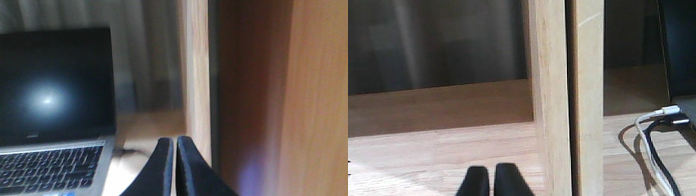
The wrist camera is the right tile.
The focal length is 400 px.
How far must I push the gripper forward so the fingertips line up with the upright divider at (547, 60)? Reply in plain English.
Moving straight along its axis, the tool tip reaches the level of the upright divider at (547, 60) after 14.2 centimetres.
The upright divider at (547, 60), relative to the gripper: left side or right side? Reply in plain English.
Relative to the end effector, the upright divider at (547, 60) falls on the right.
